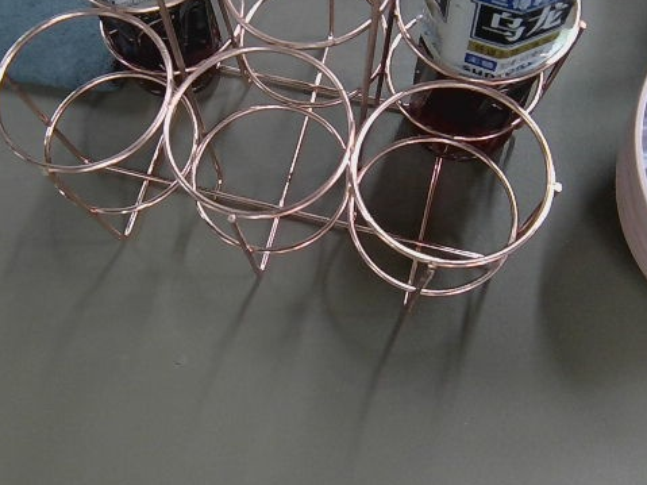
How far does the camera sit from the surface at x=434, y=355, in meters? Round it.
~0.36m

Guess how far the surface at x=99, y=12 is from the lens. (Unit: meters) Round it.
~0.30m

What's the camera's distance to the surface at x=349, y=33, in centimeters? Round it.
~43cm

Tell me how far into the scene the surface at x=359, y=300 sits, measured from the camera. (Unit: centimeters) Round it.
~37cm

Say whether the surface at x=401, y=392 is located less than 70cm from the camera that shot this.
yes

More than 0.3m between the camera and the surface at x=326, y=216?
yes

